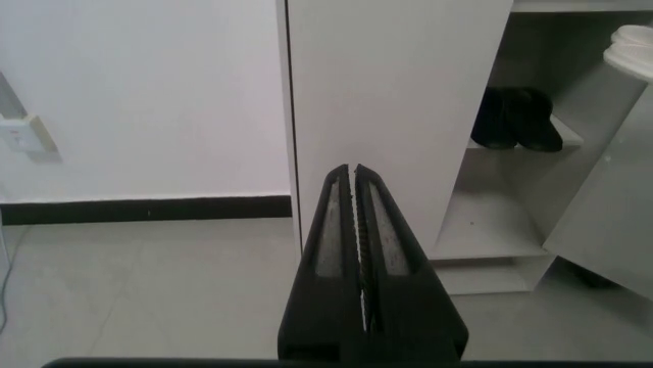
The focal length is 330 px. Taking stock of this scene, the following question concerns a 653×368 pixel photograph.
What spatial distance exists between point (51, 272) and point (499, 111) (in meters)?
0.928

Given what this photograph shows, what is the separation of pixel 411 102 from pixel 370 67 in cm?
6.6

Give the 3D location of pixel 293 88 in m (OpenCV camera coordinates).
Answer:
(-0.035, -0.109, 0.366)

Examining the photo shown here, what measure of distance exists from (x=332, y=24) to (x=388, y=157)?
0.585ft

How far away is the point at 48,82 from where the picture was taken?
59.6 cm

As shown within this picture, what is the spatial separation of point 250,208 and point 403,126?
47.4 centimetres

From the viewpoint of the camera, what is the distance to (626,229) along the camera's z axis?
49.3 cm

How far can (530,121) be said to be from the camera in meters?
0.530

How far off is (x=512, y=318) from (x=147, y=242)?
783 mm

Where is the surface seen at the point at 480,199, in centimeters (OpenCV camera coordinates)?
(31.8, 2.3, 68.8)

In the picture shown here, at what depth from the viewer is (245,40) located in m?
0.570

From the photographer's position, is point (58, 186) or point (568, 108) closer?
point (568, 108)

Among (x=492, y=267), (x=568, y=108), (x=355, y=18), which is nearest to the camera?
(x=355, y=18)

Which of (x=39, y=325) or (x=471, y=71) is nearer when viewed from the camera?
(x=471, y=71)

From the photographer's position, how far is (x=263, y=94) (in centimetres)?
62.8

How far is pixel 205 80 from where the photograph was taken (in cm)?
60.7

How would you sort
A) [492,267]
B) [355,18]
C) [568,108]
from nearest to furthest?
1. [355,18]
2. [568,108]
3. [492,267]

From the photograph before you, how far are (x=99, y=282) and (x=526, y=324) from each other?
0.855 m

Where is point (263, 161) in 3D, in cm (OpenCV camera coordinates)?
(-13.1, -5.9, 71.7)

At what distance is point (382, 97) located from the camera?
1.255ft

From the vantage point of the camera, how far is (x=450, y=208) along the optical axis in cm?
67.1

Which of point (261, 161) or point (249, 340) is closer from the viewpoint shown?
point (249, 340)

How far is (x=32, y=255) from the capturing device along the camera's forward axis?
29.00 inches
